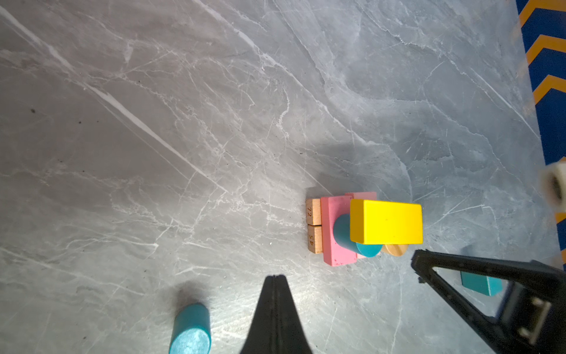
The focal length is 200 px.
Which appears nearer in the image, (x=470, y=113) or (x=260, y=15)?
(x=260, y=15)

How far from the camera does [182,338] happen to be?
0.461 feet

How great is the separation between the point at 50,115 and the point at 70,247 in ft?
0.309

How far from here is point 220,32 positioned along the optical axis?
19.6 cm

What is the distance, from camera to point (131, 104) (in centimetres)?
16.7

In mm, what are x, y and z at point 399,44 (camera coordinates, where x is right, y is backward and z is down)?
(172, -276, -168)

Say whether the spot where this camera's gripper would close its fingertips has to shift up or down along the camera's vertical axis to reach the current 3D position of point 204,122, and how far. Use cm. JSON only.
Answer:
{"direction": "up", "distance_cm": 9.5}

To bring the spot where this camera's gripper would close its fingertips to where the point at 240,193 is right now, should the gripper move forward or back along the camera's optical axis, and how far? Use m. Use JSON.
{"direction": "forward", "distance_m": 0.097}

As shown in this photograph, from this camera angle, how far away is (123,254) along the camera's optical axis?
0.158 metres

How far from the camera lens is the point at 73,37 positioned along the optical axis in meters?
0.157

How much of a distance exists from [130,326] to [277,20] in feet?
0.985

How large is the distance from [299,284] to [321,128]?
15.8 centimetres

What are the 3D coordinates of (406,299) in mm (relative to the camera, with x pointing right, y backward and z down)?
(163, -248, 147)

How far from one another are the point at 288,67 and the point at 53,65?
0.198m

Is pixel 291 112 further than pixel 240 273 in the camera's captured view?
Yes

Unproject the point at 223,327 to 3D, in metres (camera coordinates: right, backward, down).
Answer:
(-0.046, -0.178, 0.129)

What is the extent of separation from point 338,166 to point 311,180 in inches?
1.54

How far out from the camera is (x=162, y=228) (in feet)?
0.550

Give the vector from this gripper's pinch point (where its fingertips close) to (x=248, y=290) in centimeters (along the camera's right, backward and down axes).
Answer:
(-2.5, -9.3, 5.2)

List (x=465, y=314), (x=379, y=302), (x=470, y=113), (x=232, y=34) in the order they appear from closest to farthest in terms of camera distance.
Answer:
(x=465, y=314), (x=232, y=34), (x=379, y=302), (x=470, y=113)

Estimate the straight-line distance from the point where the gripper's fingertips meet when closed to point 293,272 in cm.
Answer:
11.8

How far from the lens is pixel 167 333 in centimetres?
16.4

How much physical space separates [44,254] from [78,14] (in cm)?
17.5

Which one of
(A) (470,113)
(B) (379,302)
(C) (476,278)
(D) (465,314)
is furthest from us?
(A) (470,113)

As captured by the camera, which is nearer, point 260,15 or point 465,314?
point 465,314

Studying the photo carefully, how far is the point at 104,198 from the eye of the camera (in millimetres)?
156

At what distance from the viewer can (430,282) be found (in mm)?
169
